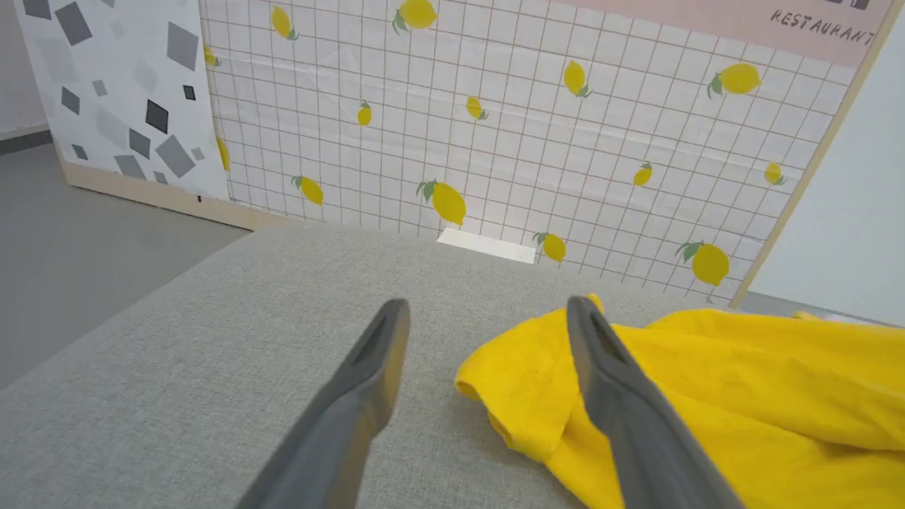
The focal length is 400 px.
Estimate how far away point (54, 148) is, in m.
1.319
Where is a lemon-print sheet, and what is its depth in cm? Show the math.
Location: (592, 134)
Opposite edges: (216, 126), (808, 161)
Span in the image = sqrt((808 - 216)^2 + (161 - 126)^2) = 593 px
Real span: about 123.5 cm
Depth = focal length * real span / span in the image = 400 * 123.5 / 593 = 83.3 cm
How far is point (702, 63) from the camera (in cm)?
68.0
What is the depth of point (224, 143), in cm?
92.8
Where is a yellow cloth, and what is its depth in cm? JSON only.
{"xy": [841, 413], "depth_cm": 22.7}
